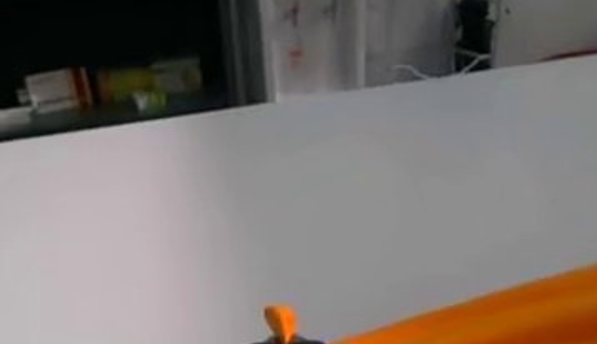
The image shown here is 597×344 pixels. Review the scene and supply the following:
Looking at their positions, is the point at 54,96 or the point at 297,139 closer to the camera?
the point at 297,139

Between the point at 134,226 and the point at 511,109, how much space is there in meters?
0.36

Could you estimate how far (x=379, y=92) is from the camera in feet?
1.95

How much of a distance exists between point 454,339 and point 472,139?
0.25 metres

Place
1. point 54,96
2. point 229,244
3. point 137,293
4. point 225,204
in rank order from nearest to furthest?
point 137,293 < point 229,244 < point 225,204 < point 54,96

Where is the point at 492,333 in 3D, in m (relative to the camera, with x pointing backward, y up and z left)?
(-0.271, -0.079, -0.095)

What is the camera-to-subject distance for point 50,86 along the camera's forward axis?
159.6 cm

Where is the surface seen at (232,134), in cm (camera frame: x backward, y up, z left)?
(-51.8, 3.4, 6.3)

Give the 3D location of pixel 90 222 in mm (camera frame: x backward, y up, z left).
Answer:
(-387, -37, 151)

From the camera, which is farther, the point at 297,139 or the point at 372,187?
the point at 297,139

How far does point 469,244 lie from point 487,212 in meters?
0.04

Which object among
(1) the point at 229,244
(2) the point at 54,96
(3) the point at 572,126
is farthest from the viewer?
(2) the point at 54,96

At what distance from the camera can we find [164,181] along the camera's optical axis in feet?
1.45

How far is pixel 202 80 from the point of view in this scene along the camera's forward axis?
175.2 centimetres

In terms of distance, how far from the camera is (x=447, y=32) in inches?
77.94

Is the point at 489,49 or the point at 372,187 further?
the point at 489,49

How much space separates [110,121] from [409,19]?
3.461 ft

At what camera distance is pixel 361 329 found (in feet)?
0.93

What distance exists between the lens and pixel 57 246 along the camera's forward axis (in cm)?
36.2

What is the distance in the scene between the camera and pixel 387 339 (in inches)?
10.50

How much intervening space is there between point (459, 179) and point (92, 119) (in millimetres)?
1341

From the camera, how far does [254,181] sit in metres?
0.43

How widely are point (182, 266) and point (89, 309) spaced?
0.06 meters
